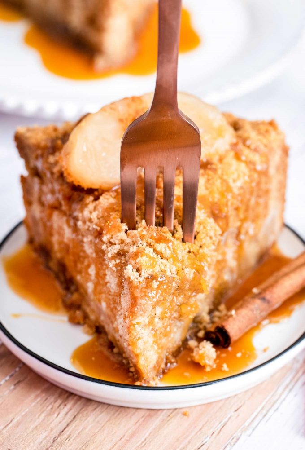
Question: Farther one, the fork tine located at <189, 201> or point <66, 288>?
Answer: The more distant is point <66, 288>.

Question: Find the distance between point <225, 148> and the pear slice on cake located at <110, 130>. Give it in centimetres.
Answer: Approximately 4.5 cm.

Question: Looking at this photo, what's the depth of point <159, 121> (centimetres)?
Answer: Point <159, 121> sits about 24.1 cm away.

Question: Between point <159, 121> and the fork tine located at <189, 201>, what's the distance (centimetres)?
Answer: About 2.9 cm, straight-line.

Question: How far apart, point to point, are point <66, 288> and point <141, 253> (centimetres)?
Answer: About 6.6 cm apart.

